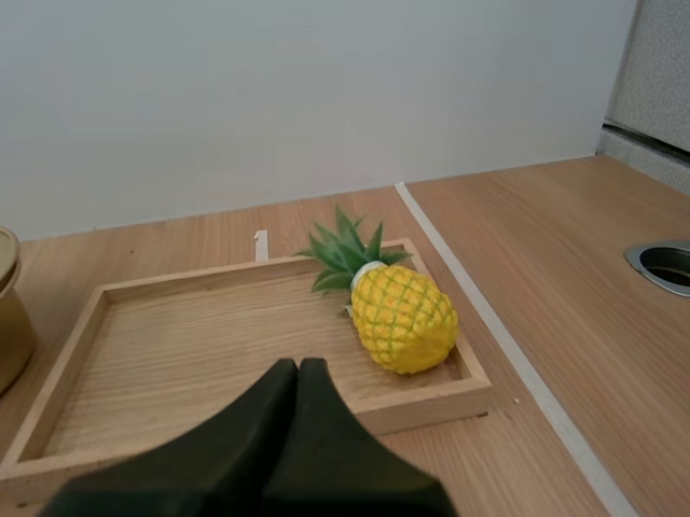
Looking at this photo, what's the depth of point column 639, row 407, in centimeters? 23 centimeters.
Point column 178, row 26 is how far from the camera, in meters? 0.37 meters.
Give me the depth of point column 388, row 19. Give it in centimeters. 39 centimeters.
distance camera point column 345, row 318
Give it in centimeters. 31 centimeters.
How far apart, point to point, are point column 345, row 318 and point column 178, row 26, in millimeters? 298 millimeters.
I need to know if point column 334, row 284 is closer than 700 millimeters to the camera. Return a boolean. True
